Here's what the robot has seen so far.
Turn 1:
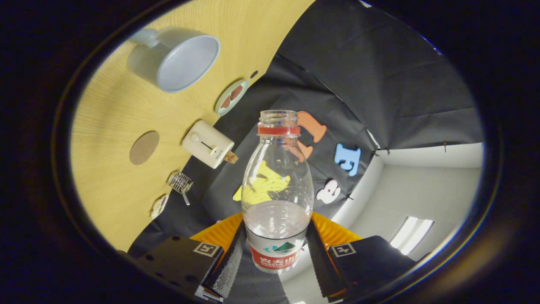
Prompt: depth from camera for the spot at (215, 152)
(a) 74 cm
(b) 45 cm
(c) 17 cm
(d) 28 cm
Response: b

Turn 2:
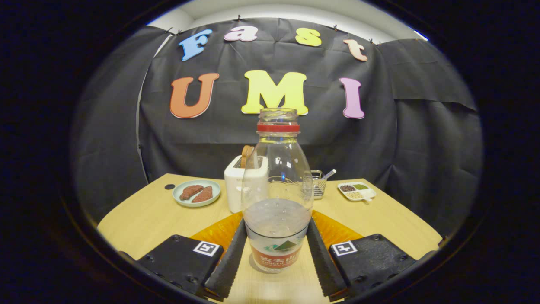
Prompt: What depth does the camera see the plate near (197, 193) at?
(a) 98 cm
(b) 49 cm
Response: b

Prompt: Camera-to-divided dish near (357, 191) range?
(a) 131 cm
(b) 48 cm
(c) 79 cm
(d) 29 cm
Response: b

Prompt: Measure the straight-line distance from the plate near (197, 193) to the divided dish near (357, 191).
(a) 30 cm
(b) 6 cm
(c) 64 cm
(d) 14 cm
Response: c

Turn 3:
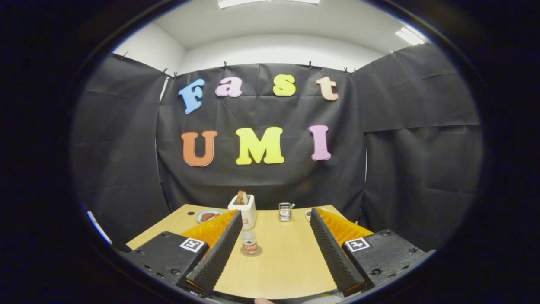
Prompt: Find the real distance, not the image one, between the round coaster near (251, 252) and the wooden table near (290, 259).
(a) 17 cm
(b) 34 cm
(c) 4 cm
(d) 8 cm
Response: a

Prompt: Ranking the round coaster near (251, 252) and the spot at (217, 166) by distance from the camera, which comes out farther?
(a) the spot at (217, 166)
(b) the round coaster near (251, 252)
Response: a

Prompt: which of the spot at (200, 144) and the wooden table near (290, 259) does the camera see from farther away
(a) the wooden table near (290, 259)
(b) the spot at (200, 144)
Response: b

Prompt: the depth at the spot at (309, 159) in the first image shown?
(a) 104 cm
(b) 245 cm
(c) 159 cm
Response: a

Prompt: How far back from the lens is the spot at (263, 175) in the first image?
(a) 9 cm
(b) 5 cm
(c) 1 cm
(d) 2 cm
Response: a

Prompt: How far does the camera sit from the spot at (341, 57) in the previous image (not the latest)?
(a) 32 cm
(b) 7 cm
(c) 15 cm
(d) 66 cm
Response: d

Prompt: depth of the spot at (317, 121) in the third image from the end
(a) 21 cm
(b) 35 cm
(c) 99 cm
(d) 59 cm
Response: c

